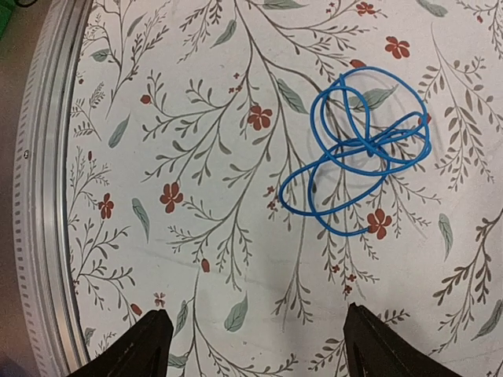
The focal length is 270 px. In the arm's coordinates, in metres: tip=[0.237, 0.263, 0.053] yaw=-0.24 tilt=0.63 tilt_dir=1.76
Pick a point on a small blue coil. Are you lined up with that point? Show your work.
Small blue coil: at (371, 144)
Going straight down, the gripper lands at: (280, 292)
Offset right in the picture ≈ 0.051 m
Offset up in the picture ≈ 0.076 m
Picture right, in the arm's axes = (cos(yaw), sin(yaw)) = (cos(-0.24), sin(-0.24)) = (0.971, -0.238)
Picture up, in the arm's axes = (-sin(yaw), cos(yaw)) = (0.238, 0.971)
Move = offset right × picture right + offset up × picture up = 0.051 × (0.971, -0.238) + 0.076 × (0.238, 0.971) = (0.068, 0.062) m
New position = tip + move = (0.237, 0.263) + (0.068, 0.062) = (0.305, 0.325) m
Distance to move = √(0.068² + 0.062²) = 0.092 m
Lined up (within 0.02 m)? 0.092 ≥ 0.02, so no
